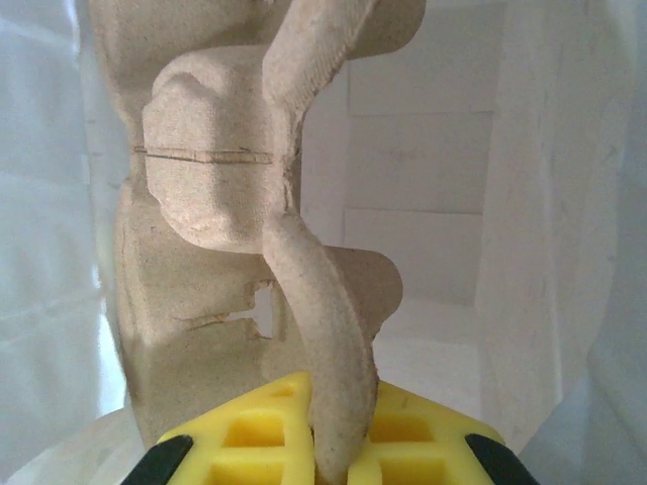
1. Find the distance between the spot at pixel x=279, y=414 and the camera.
7.1 cm
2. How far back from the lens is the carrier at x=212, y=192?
7.9 cm
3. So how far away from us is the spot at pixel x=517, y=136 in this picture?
26.7 cm
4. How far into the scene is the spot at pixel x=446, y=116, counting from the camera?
29.2 cm
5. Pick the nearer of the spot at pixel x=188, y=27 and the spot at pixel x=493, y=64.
The spot at pixel x=188, y=27
